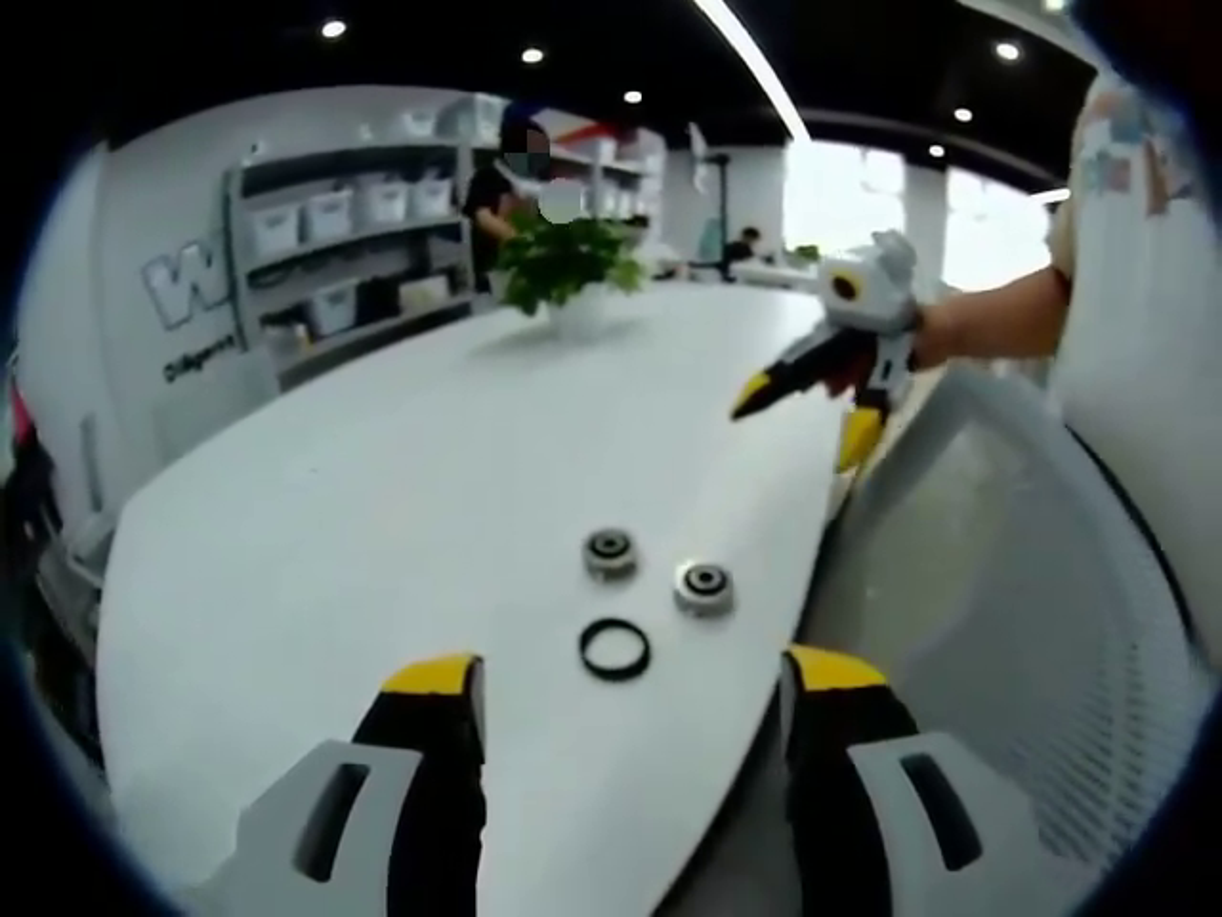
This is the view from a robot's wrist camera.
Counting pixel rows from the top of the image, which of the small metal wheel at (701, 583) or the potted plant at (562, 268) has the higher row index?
the small metal wheel
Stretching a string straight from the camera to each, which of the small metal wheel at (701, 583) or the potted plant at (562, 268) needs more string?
the potted plant
